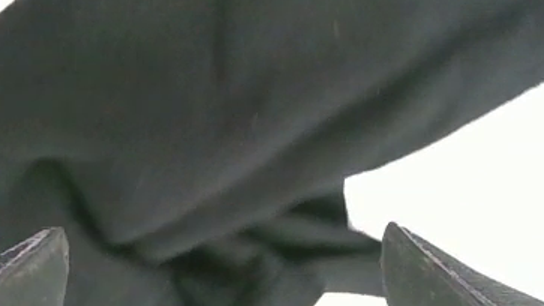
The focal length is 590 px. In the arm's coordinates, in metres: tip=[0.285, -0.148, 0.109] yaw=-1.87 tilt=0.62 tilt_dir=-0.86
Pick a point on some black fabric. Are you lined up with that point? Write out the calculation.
Black fabric: at (272, 0)
Where the gripper would land if lowered straight down: (145, 145)
Offset right in the image ~ 0.047 m
Offset up in the image ~ 0.052 m
Image right, in the arm's axes = (cos(yaw), sin(yaw)) = (cos(-1.87), sin(-1.87)) = (-0.295, -0.956)
Image up, in the arm's axes = (-sin(yaw), cos(yaw)) = (0.956, -0.295)
Move = offset right * image right + offset up * image up = 0.047 * (-0.295, -0.956) + 0.052 * (0.956, -0.295) = (0.036, -0.060) m
Goal = tip + move = (0.285, -0.148) + (0.036, -0.060) = (0.321, -0.208) m
Distance to move = sqrt(0.036**2 + (-0.060)**2) = 0.070 m
Lined up (within 0.02 m)? 0.070 >= 0.02, so no
